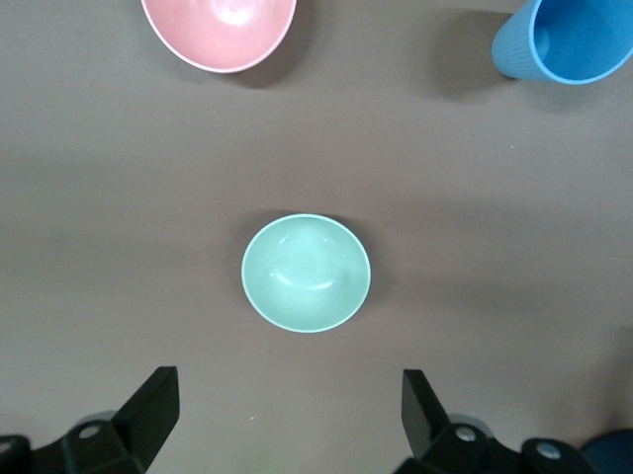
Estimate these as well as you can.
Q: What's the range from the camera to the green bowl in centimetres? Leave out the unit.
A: 45.4
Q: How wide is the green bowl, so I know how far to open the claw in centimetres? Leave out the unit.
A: 14.0
